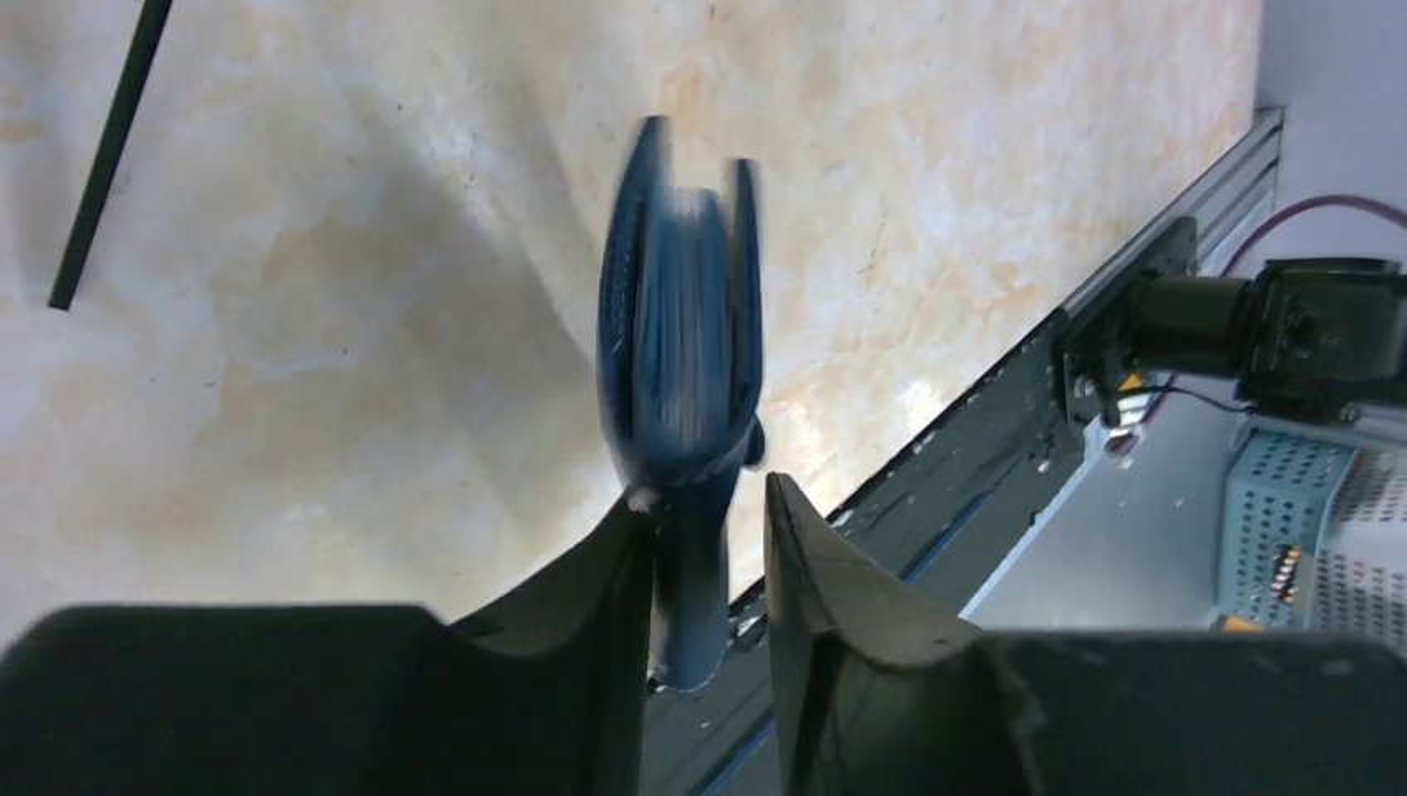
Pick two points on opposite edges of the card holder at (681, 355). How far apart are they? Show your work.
Real size: about 2.2 cm
Edge pixels: (601, 403), (757, 403)
Size in the image = 757 - 601 = 156 px
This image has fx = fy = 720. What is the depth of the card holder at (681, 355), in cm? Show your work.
Depth = focal length * real size / size in the image = 720 * 2.2 / 156 = 10.2 cm
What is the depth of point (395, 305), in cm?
17.6
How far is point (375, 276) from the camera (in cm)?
17.1
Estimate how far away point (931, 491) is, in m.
0.356
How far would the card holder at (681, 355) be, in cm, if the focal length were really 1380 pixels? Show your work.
Depth = focal length * real size / size in the image = 1380 * 2.2 / 156 = 19.5 cm
